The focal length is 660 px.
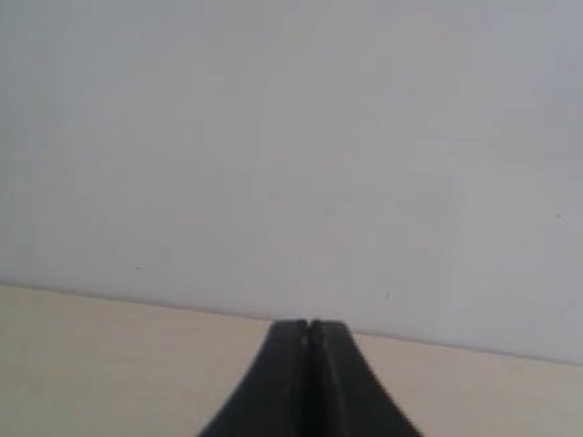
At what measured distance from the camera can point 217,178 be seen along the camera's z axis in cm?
61.6

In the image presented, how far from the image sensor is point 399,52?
569 mm

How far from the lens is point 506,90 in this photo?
0.586 meters

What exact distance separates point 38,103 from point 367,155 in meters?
0.297

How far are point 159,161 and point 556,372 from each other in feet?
1.530

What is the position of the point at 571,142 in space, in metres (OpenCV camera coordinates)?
(0.262, -0.071, 0.610)

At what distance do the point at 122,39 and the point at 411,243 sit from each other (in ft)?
1.080

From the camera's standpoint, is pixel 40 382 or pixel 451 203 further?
pixel 451 203

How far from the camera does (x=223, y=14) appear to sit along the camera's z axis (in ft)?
1.808

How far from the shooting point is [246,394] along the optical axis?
90mm

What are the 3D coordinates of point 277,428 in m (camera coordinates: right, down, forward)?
(-0.002, 0.026, 0.082)

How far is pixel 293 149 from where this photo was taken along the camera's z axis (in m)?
0.606

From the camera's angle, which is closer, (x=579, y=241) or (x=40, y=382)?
(x=40, y=382)

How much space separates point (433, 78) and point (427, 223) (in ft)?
0.473

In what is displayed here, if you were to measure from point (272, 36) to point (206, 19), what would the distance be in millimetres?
57

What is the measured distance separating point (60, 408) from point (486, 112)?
16.88 inches

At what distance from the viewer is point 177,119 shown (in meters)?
0.592

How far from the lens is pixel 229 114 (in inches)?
23.24

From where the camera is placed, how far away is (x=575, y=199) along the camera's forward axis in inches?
25.01

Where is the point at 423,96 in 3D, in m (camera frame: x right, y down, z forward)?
(0.119, -0.110, 0.587)
